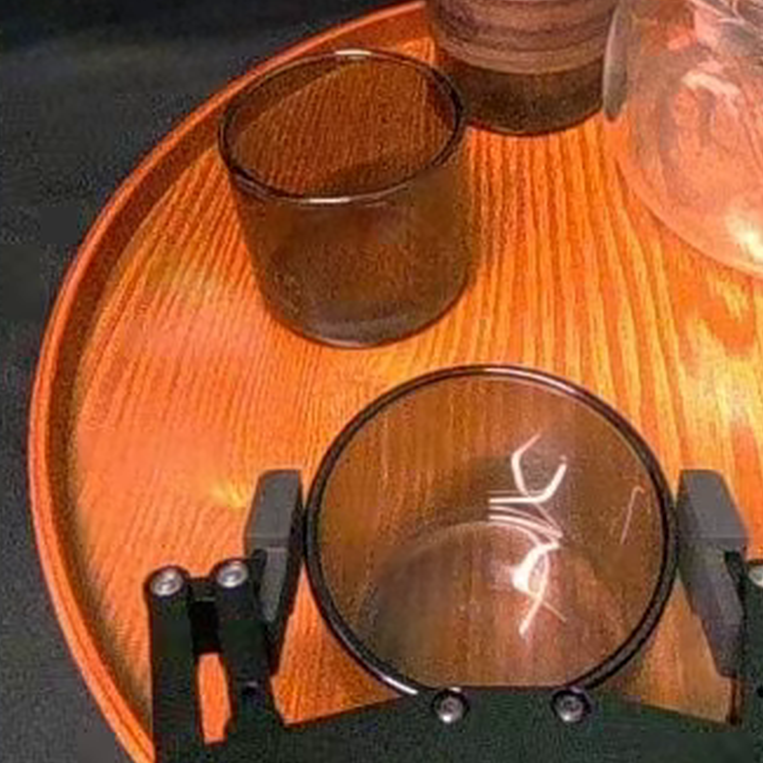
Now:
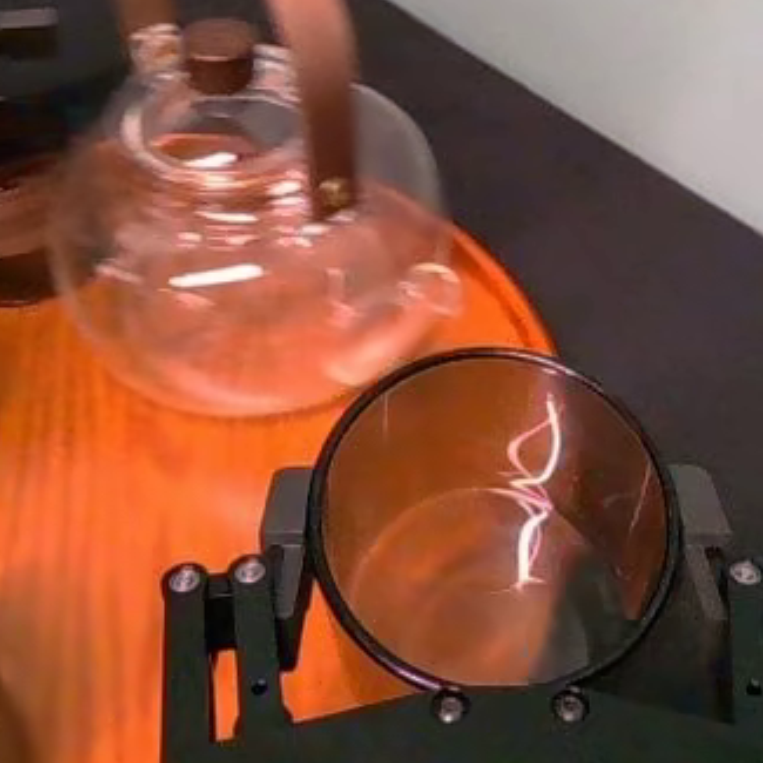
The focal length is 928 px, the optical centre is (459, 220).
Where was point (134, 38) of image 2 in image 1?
out of view
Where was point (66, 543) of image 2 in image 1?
[615, 398]
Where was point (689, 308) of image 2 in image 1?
out of view
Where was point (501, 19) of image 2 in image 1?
out of view
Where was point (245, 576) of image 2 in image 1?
on the gripper
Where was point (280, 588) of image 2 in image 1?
on the gripper
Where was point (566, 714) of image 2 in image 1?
on the gripper
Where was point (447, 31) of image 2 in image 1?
out of view
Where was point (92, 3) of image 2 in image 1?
out of view
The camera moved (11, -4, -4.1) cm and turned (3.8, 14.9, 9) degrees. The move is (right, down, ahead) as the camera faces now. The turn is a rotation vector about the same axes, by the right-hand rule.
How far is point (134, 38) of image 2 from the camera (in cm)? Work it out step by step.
In image 1: out of view, so can't triangulate
Depth ≈ 34.2 cm
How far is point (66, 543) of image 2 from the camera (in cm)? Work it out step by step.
In image 1: (615, 398)
Lens distortion: small
Corrected for the turn = (615, 398) rotated by (-3.8, -14.9, -9) degrees = (404, 452)
Shift in x = 404 - 66 = 338 px
Pixels from centre = 404 - 459 = -55 px
Depth = (focal length · move right - pixels from centre · move ahead) / shift = (928 · 11 - (-55) · (-4.1)) / 338 = (10208 - 225.5) / 338 = 9982.5 / 338 = 29.5 cm
